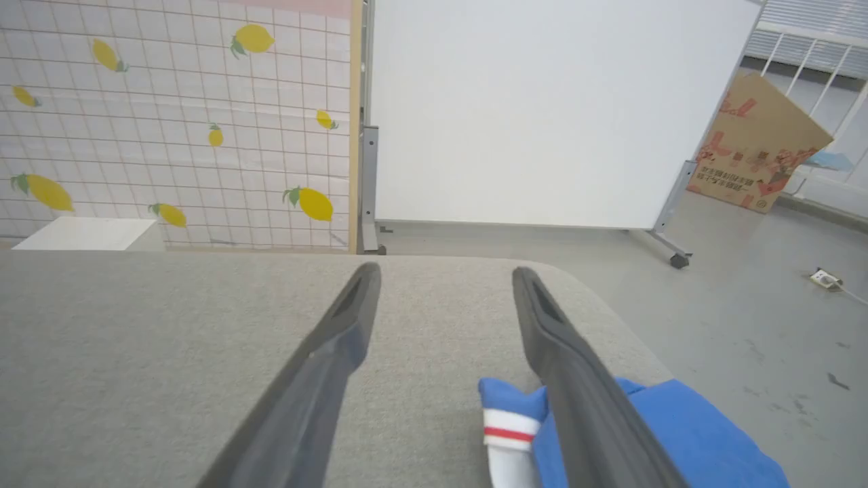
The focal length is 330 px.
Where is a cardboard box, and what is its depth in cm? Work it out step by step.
Pixel: (760, 148)
Endpoints: (738, 205), (788, 97)
Size in the image = sqrt((788 - 738)^2 + (205 - 97)^2) = 119 px
Real size: about 59.5 cm
Depth = focal length * real size / size in the image = 330 * 59.5 / 119 = 165.0 cm
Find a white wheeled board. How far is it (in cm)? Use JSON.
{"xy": [543, 116], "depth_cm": 95.5}
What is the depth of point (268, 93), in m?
0.655
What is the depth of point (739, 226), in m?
1.618
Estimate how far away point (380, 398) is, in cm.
23.2
